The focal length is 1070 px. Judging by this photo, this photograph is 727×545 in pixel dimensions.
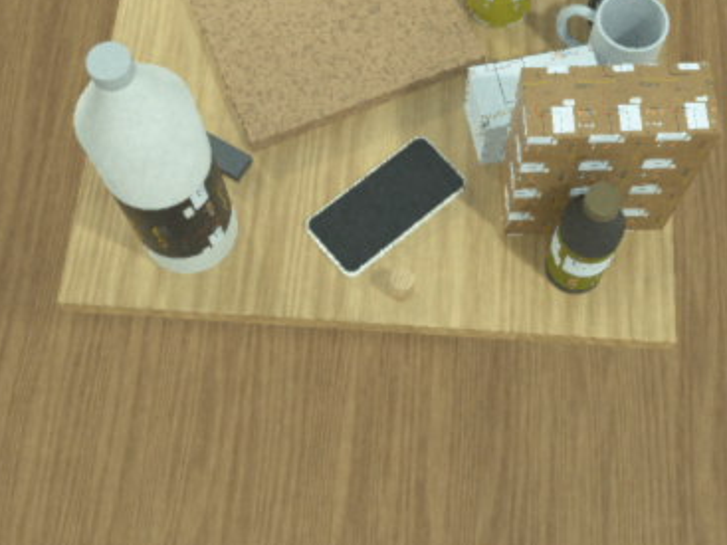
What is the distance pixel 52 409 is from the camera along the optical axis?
163.1cm

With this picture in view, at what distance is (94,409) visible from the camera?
5.343 feet

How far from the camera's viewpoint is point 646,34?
1.021 metres

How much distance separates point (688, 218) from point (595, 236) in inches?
35.07

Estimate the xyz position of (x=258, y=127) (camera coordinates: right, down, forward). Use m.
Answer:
(-0.100, -0.140, 1.033)

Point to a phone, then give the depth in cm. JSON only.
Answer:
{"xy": [385, 207], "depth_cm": 101.6}

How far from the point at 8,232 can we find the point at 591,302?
1064 millimetres

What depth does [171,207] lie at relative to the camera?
2.839ft

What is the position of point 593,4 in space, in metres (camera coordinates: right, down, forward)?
(0.231, -0.269, 1.050)

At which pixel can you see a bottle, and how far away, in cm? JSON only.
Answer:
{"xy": [155, 159], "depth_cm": 78.9}

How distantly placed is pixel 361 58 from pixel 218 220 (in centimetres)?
23.3

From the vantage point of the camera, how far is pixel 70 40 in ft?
6.023

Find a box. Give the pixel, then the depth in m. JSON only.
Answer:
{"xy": [605, 139], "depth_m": 0.820}

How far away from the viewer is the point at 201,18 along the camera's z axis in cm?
107.5

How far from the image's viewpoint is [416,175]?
102.6 cm

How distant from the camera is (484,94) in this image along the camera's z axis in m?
0.974

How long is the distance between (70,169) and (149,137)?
1033 mm
